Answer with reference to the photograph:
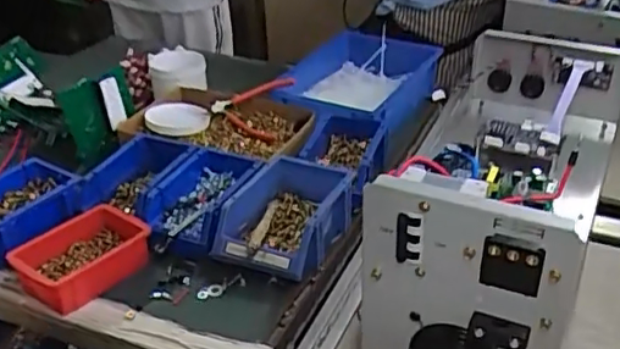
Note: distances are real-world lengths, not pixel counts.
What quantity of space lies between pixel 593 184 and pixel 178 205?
20.52 inches

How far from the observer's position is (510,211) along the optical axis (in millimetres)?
539

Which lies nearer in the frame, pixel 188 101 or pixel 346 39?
pixel 188 101

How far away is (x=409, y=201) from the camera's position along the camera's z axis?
0.570 m

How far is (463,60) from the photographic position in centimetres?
142.6

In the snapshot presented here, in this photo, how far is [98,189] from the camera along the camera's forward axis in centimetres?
98.2

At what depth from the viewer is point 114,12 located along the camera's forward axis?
2060 millimetres

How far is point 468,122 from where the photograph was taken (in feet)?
3.107

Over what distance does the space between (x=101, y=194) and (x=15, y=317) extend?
20.6 cm

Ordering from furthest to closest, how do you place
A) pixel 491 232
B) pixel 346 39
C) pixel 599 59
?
1. pixel 346 39
2. pixel 599 59
3. pixel 491 232

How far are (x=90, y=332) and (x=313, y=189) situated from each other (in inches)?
13.24

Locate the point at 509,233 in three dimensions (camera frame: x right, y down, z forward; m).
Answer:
(0.156, 0.046, 0.543)

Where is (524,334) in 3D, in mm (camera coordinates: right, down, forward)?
(181, 135, 583)

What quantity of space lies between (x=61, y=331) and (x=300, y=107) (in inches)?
19.21

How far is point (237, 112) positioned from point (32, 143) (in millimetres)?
328

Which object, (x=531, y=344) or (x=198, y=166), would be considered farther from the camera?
(x=198, y=166)

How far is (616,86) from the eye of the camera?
80.5 cm

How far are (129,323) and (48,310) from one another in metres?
0.102

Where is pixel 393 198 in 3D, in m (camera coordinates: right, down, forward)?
(0.069, 0.020, 0.576)

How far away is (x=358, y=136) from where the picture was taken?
106.9 cm

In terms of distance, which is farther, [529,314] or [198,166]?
[198,166]

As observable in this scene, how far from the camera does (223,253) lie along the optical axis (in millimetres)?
871

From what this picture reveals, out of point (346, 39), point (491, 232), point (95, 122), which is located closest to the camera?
point (491, 232)
